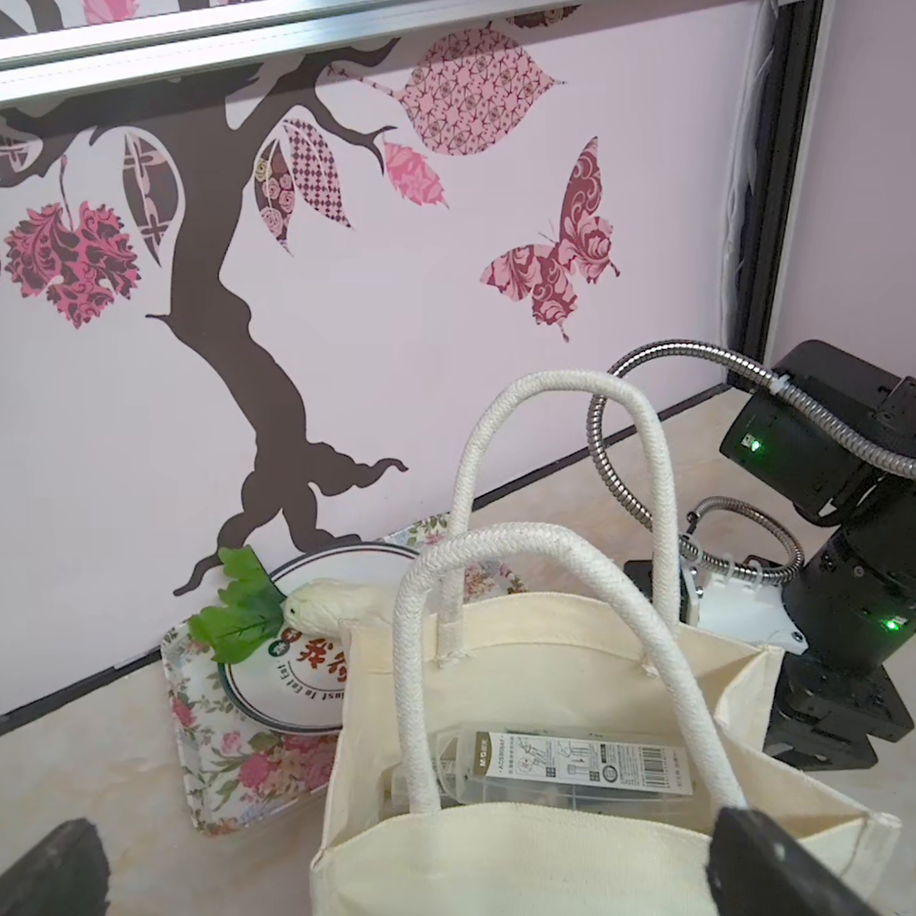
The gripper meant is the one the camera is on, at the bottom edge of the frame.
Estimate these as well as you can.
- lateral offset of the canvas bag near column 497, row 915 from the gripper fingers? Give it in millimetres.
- Something like 42 millimetres to the right.
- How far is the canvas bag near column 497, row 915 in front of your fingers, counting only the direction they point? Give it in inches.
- 4.2 inches ahead.
